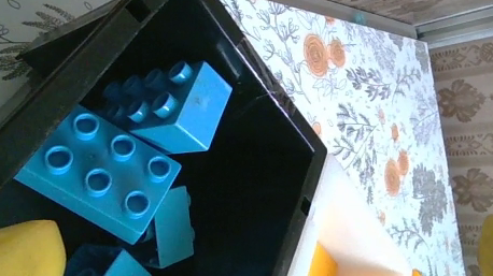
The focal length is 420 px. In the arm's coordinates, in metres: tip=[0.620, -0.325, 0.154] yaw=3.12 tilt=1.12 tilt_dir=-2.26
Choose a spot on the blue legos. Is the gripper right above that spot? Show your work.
Blue legos: at (109, 173)
Where the gripper would land: (25, 233)
Error right in the image ≈ 0.008 m
Error up in the image ≈ 0.021 m
Image right, in the arm's axes = (cos(yaw), sin(yaw)) = (cos(3.12), sin(3.12)) = (-1.000, 0.022)
Image up, in the arm's axes = (-sin(yaw), cos(yaw)) = (-0.022, -1.000)
Move = error right × image right + error up × image up = 0.008 × (-1.000, 0.022) + 0.021 × (-0.022, -1.000) = (-0.008, -0.021) m
New position = tip + move = (0.620, -0.325) + (-0.008, -0.021) = (0.612, -0.346) m
Length of the move = √((-0.008)² + (-0.021)²) = 0.022 m
Lined up (within 0.02 m)? 0.022 ≥ 0.02, so no
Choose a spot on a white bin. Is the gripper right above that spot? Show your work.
White bin: at (361, 237)
Where the gripper would land: (25, 233)
Error right in the image ≈ 0.161 m
Error up in the image ≈ -0.005 m
Image right, in the arm's axes = (cos(yaw), sin(yaw)) = (cos(3.12), sin(3.12)) = (-1.000, 0.022)
Image up, in the arm's axes = (-sin(yaw), cos(yaw)) = (-0.022, -1.000)
Move = error right × image right + error up × image up = 0.161 × (-1.000, 0.022) + (-0.005) × (-0.022, -1.000) = (-0.161, 0.009) m
New position = tip + move = (0.620, -0.325) + (-0.161, 0.009) = (0.459, -0.316) m
Length of the move = √((-0.161)² + 0.009²) = 0.161 m
Lined up (within 0.02 m)? 0.161 ≥ 0.02, so no
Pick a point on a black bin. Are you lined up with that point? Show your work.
Black bin: at (296, 231)
Where the gripper would land: (25, 233)
Error right in the image ≈ 0.079 m
Error up in the image ≈ 0.000 m
Image right, in the arm's axes = (cos(yaw), sin(yaw)) = (cos(3.12), sin(3.12)) = (-1.000, 0.022)
Image up, in the arm's axes = (-sin(yaw), cos(yaw)) = (-0.022, -1.000)
Move = error right × image right + error up × image up = 0.079 × (-1.000, 0.022) + 0.000 × (-0.022, -1.000) = (-0.079, 0.002) m
New position = tip + move = (0.620, -0.325) + (-0.079, 0.002) = (0.541, -0.323) m
Length of the move = √((-0.079)² + 0.002²) = 0.079 m
Lined up (within 0.02 m)? 0.079 ≥ 0.02, so no
